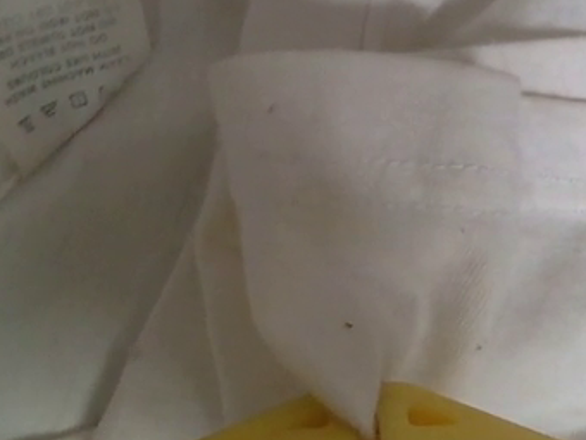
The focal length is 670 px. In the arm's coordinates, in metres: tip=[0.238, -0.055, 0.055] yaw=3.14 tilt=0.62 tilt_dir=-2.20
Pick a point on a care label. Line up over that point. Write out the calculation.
Care label: pixel (52, 62)
Going straight down, the gripper lands at: (285, 349)
Gap right in the picture ≈ -0.042 m
Gap up in the picture ≈ 0.054 m
Picture right, in the arm's axes = (cos(yaw), sin(yaw)) = (cos(3.14), sin(3.14)) = (-1.000, 0.002)
Picture up, in the arm's axes = (-sin(yaw), cos(yaw)) = (-0.002, -1.000)
Move = gap right * picture right + gap up * picture up = -0.042 * (-1.000, 0.002) + 0.054 * (-0.002, -1.000) = (0.042, -0.054) m
New position = tip + move = (0.238, -0.055) + (0.042, -0.054) = (0.280, -0.109) m
Distance to move = sqrt(0.042^2 + (-0.054)^2) = 0.068 m
Lined up before moving (within 0.02 m)? 0.068 >= 0.02, so no
